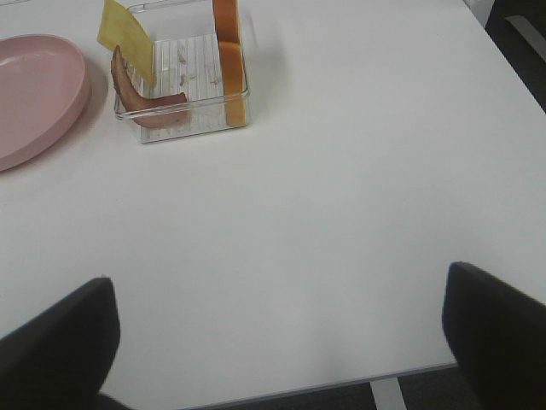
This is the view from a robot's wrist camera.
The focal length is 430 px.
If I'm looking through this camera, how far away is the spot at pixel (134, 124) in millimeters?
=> 427 mm
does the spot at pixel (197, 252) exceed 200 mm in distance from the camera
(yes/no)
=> yes
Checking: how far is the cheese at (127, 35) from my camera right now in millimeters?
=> 476 mm
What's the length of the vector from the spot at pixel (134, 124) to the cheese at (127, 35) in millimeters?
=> 118 mm
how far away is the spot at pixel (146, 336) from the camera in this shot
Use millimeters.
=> 335 mm
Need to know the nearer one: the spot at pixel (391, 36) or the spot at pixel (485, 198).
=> the spot at pixel (485, 198)
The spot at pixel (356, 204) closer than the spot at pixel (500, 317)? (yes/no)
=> no
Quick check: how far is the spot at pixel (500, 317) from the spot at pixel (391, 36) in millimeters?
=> 477 mm
